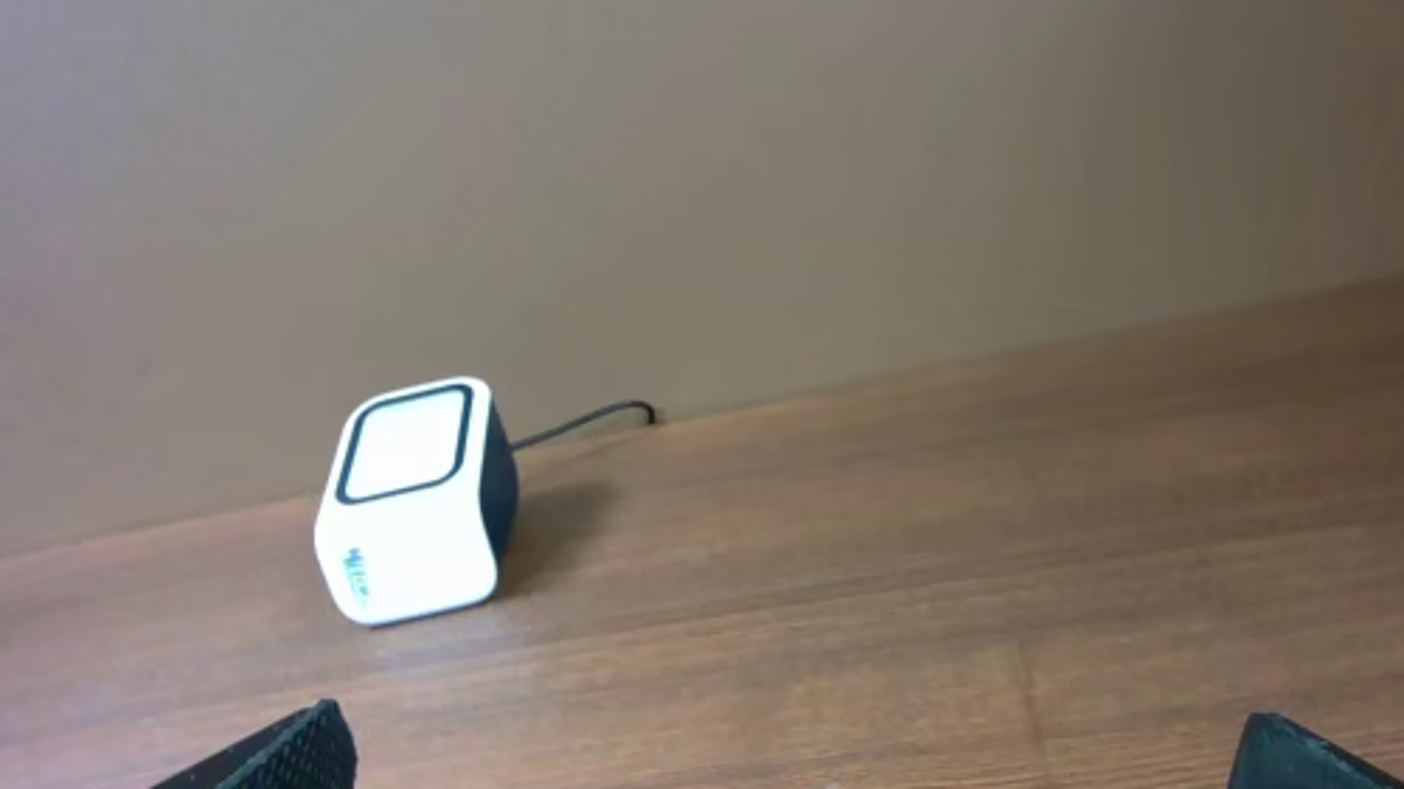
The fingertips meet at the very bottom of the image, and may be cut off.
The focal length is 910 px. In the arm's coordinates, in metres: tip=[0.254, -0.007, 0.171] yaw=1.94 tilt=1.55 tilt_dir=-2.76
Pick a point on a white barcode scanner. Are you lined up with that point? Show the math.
White barcode scanner: at (422, 484)
Going straight down, the gripper lands: below the image
Offset right in the image ≈ -0.224 m
Offset up in the image ≈ 0.338 m
Image right, in the arm's axes = (cos(yaw), sin(yaw)) = (cos(1.94), sin(1.94)) = (-0.361, 0.933)
Image up, in the arm's axes = (-sin(yaw), cos(yaw)) = (-0.933, -0.361)
Move = offset right × image right + offset up × image up = -0.224 × (-0.361, 0.933) + 0.338 × (-0.933, -0.361) = (-0.234, -0.331) m
New position = tip + move = (0.254, -0.007) + (-0.234, -0.331) = (0.020, -0.338) m
Length of the move = √((-0.234)² + (-0.331)²) = 0.405 m
Lined up (within 0.02 m)? 0.405 ≥ 0.02, so no
